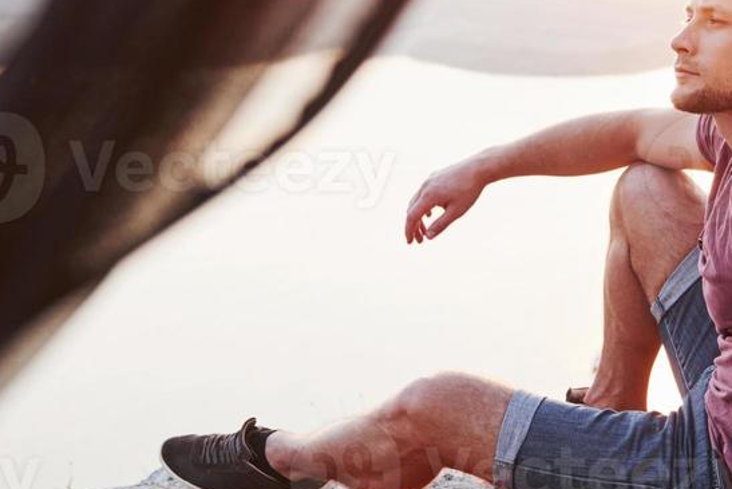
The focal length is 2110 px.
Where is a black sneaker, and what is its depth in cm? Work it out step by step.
Location: (233, 466)
Edge pixels: (162, 448), (325, 488)
Apparent size = √((325 − 162)² + (488 − 448)²) = 168 px
Actual size ≈ 29.0 cm
Distance = focal length × actual size / apparent size = 2110 × 29.0 / 168 = 364.2 cm
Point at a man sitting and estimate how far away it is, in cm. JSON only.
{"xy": [724, 320], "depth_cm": 324.9}
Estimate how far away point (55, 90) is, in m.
2.427
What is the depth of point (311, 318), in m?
3.394
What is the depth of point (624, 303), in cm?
372.4
